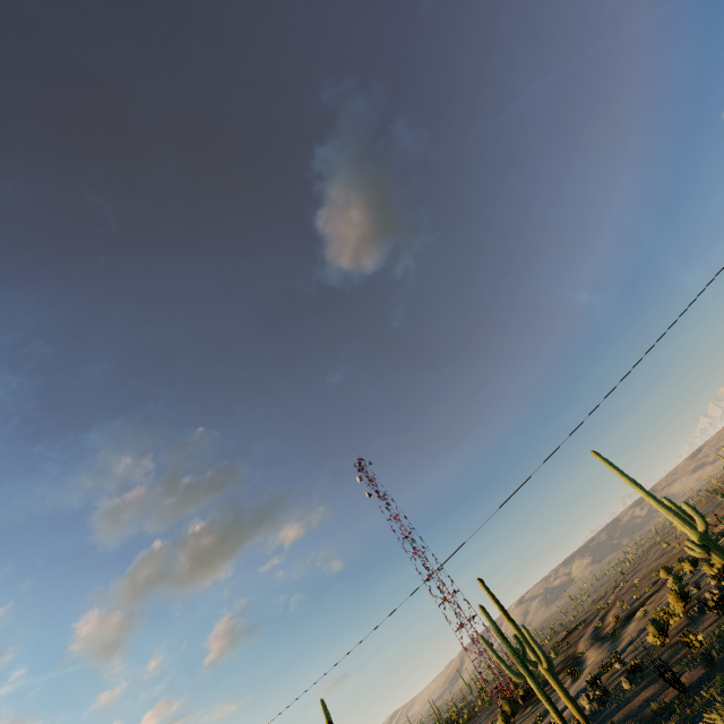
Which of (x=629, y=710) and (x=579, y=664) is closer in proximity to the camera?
(x=629, y=710)

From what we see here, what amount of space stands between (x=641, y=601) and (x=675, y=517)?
64.4m

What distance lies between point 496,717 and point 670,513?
79157 millimetres

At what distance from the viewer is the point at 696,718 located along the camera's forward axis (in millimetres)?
15164

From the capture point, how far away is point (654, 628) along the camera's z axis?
29.1m

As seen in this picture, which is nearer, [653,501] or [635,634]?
[653,501]

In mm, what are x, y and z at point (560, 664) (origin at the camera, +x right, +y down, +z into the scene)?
(38322, 58411, 69875)

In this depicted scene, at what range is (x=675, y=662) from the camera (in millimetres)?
23078

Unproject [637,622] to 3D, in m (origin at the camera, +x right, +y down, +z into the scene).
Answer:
(38.31, 36.26, 50.34)

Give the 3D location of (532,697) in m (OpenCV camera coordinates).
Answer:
(28.87, 56.87, 61.38)

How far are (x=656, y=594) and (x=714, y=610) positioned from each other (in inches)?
1879

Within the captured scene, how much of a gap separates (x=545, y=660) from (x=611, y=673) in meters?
15.7

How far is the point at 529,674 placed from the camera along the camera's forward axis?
22578 millimetres

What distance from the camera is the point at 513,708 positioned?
55375 mm

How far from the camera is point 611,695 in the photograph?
26.5m

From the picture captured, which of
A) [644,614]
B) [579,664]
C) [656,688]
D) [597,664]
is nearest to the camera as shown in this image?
[656,688]

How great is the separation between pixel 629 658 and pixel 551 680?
15230 mm

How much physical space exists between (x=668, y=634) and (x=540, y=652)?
13202 mm

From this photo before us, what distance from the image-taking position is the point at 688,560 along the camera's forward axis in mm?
53812

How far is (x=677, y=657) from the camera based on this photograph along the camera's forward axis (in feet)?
77.2

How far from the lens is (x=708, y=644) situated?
20875 millimetres

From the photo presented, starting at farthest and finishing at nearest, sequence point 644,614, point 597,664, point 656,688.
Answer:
1. point 644,614
2. point 597,664
3. point 656,688

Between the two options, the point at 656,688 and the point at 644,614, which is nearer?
the point at 656,688
